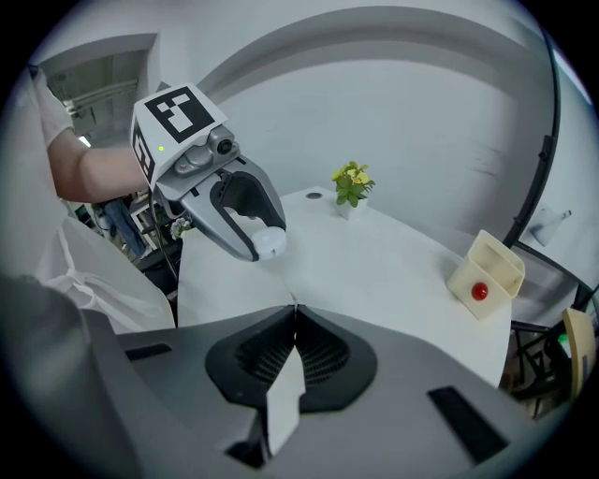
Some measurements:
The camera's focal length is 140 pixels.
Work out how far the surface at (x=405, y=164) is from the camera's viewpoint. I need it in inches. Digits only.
19.2
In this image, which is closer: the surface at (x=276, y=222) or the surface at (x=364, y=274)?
surface at (x=276, y=222)
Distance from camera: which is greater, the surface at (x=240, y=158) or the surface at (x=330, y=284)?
surface at (x=330, y=284)
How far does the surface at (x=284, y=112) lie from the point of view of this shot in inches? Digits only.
23.1
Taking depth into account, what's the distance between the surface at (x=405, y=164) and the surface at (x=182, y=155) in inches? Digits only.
28.5
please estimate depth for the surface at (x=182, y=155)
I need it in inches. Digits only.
3.9
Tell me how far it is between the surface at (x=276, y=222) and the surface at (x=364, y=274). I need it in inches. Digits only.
7.8
